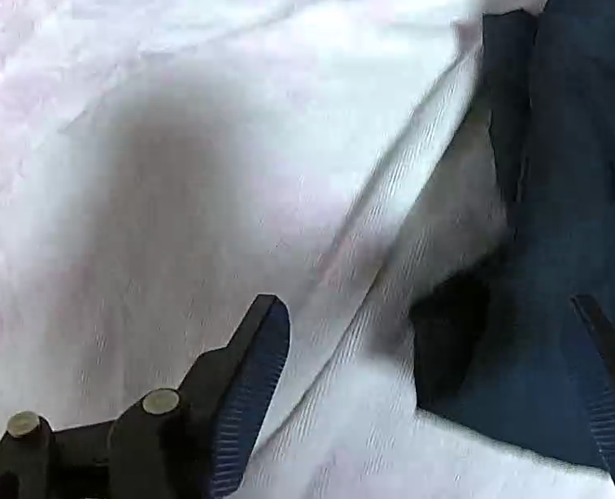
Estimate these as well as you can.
<question>Relative to the camera, is the spot at pixel <372, 191> farther off than the spot at pixel <556, 108>? True or false?</question>
<answer>true</answer>
<question>Could you tell me how far apart the spot at pixel <372, 191> and the spot at pixel <556, 108> really are?</question>
<answer>9.4 cm</answer>
<question>Camera distance of the spot at pixel <353, 423>?</question>
<answer>19.6 cm</answer>
<question>Find which of the spot at pixel <94, 55> and the spot at pixel <420, 377> lies farther from the camera.</question>
<answer>the spot at pixel <94, 55></answer>
<question>distance the spot at pixel <317, 175> and the spot at pixel <94, 55></question>
<answer>16.1 cm</answer>
<question>What's the camera's distance to the spot at pixel <167, 210>?</question>
<answer>23.0 cm</answer>
